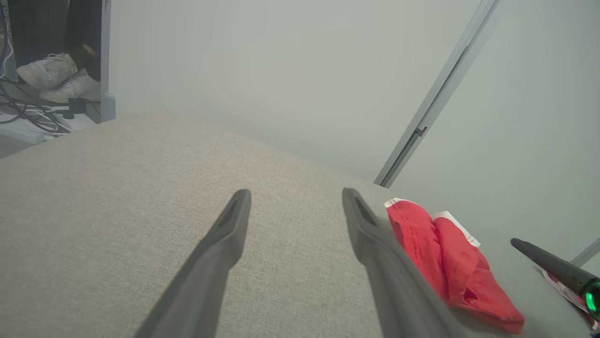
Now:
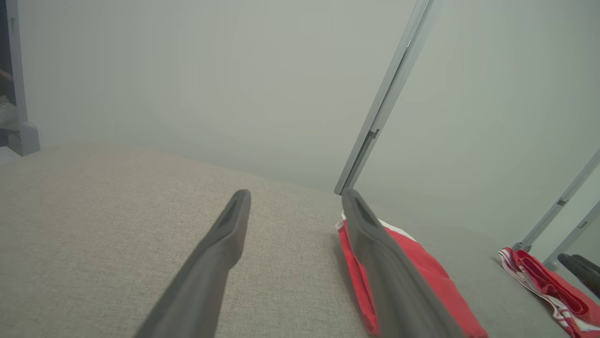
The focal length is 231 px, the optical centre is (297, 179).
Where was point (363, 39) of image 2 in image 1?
[422, 35]
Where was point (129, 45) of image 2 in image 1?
[202, 31]
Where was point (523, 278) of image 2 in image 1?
[563, 288]
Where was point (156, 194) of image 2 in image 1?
[227, 159]
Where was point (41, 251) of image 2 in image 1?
[147, 188]
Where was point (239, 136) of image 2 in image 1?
[289, 122]
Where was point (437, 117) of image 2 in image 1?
[490, 120]
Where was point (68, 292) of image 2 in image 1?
[171, 219]
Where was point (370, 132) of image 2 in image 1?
[417, 129]
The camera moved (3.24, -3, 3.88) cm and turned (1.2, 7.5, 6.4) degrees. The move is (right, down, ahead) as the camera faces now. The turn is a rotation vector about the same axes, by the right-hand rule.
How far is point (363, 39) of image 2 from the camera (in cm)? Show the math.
In image 1: (422, 35)
Lens distortion: small
With the camera's turn undone = (422, 35) rotated by (-1.2, -7.5, -6.4) degrees = (369, 39)
Disparity in x = 369 − 363 = 6 px, too small to triangulate
Depth ≈ 64.7 cm
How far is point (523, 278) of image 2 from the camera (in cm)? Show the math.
In image 1: (563, 288)
Lens distortion: too large to triangulate
Depth ≈ 42.1 cm
